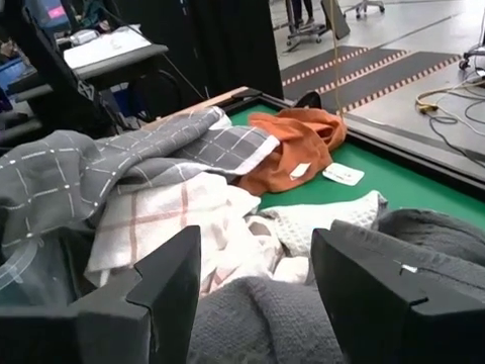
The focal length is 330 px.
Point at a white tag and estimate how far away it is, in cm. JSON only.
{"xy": [348, 176], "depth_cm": 46.0}
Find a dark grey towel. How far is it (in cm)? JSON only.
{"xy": [262, 324], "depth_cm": 16.5}
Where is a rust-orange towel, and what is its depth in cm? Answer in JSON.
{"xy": [309, 130], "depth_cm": 48.9}
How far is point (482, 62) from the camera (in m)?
2.590
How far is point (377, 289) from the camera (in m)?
0.068
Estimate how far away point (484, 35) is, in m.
2.775
